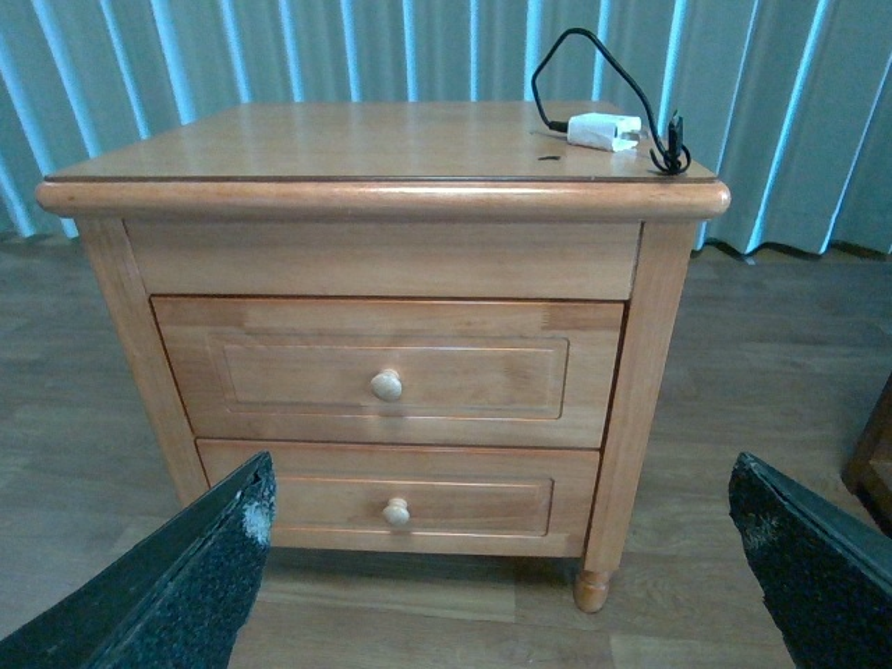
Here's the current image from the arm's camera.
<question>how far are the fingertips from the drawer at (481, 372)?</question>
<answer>Approximately 0.354 meters</answer>
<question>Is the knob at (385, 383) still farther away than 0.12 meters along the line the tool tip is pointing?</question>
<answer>Yes</answer>
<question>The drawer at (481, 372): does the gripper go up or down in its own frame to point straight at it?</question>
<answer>Down</answer>
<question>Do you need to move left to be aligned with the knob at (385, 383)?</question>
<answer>Yes</answer>
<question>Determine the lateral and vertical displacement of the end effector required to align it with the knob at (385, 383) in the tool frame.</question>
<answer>Left by 0.058 meters / down by 0.182 meters</answer>
